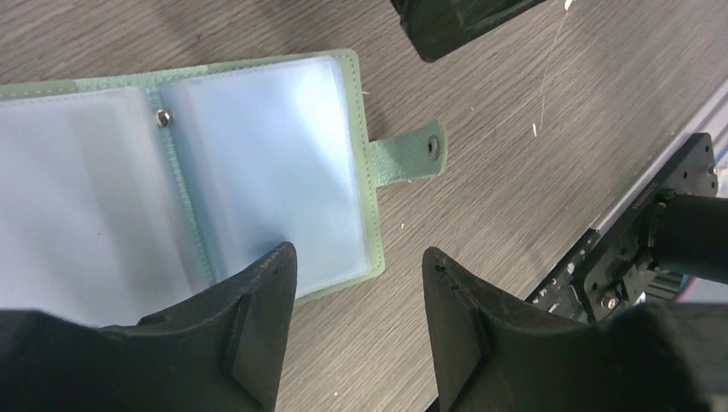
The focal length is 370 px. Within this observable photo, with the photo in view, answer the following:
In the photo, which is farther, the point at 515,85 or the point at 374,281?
the point at 515,85

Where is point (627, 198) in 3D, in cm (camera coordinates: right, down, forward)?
(21.2, -0.8, 29.5)

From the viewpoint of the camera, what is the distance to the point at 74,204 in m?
0.12

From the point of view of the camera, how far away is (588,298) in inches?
10.65

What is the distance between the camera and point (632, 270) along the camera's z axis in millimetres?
284

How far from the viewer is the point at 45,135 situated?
112mm

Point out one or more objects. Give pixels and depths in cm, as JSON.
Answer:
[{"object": "sage-green fold-over card holder", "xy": [257, 163], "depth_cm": 14.4}]

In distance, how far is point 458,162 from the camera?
0.679ft

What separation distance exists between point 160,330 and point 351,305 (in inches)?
5.15

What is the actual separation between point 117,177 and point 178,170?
0.02 m

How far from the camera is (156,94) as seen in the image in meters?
0.13

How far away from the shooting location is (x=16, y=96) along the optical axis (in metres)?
0.12

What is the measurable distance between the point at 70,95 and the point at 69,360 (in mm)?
108

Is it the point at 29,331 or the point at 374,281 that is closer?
the point at 29,331

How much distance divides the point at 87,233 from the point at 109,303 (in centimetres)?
2.6

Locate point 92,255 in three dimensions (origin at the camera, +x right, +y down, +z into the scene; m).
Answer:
(-0.091, 0.016, 0.124)

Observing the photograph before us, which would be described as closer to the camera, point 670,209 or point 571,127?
point 571,127

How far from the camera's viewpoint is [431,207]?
20.2 centimetres
